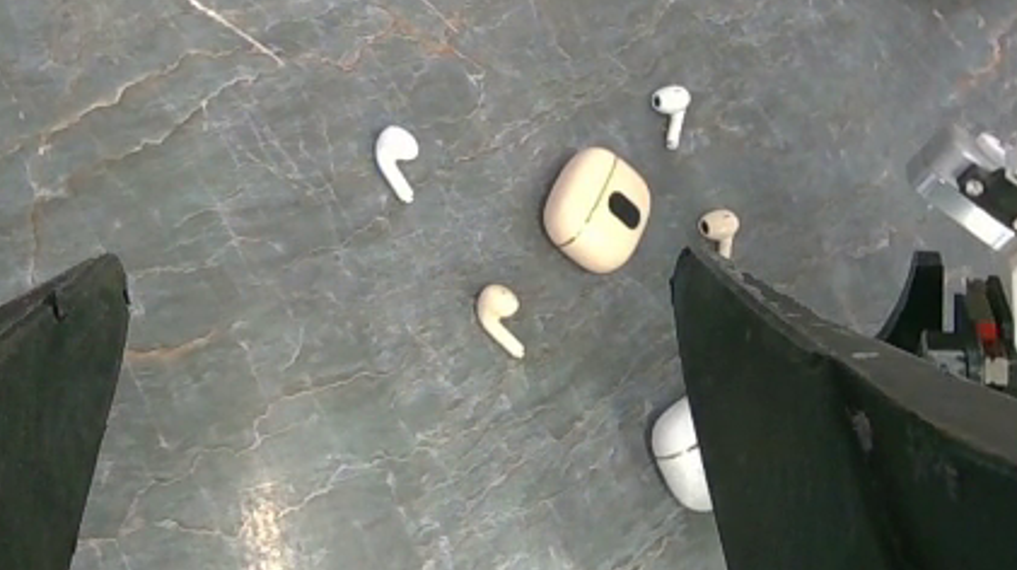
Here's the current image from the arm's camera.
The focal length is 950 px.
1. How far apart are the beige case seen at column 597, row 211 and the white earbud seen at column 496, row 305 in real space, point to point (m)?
0.063 m
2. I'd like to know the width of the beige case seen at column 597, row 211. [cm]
4.4 cm
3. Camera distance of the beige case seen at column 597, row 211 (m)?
0.409 m
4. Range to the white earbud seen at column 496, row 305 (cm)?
38.6 cm
